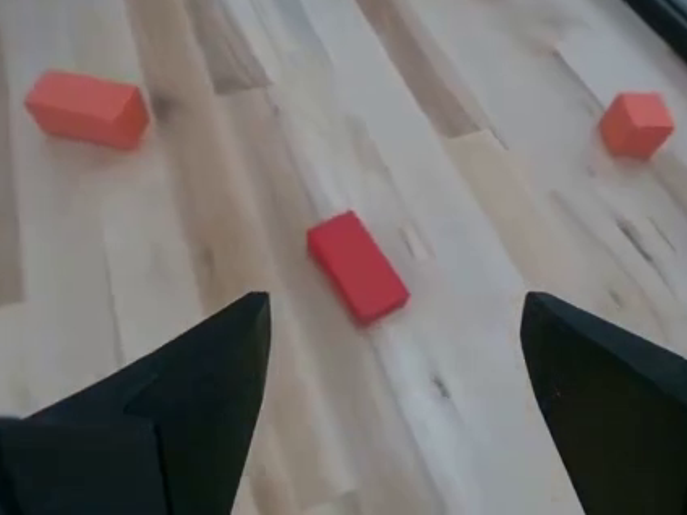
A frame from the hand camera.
Tell me the distance between the camera and the orange block at 81,107.
1) 20.0 centimetres 2) 31.3 centimetres
-> 2)
Up or down from the gripper's aim in the wrist cam: how far to the orange block at 81,107?
-> up 1.2 centimetres
How far left or right of the fingertips is the orange block at 81,107?
1) left 17.2 centimetres 2) right 17.2 centimetres
-> 1)
